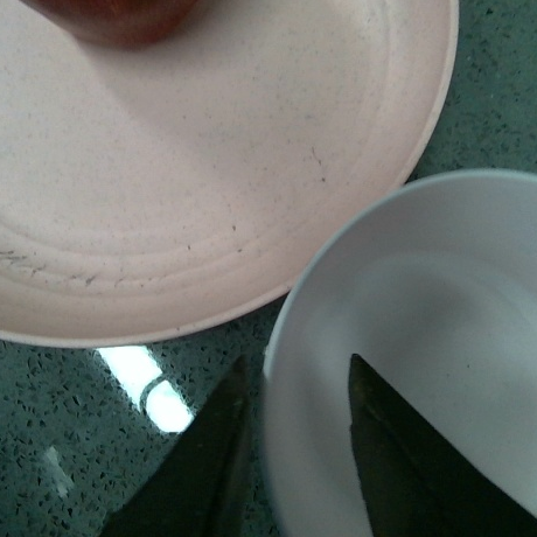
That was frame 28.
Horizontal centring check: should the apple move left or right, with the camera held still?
Right
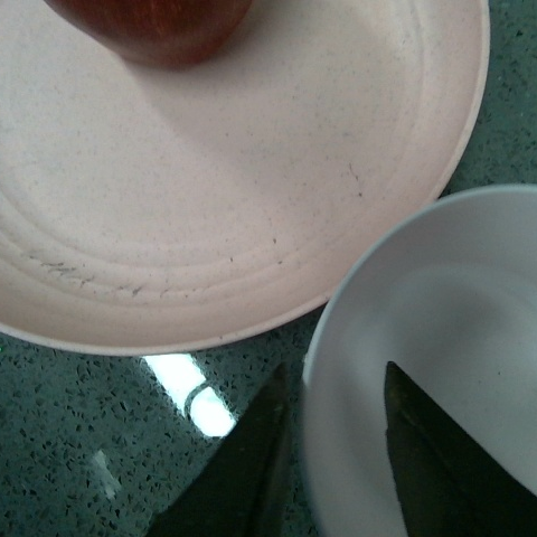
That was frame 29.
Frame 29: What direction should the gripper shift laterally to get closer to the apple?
Left
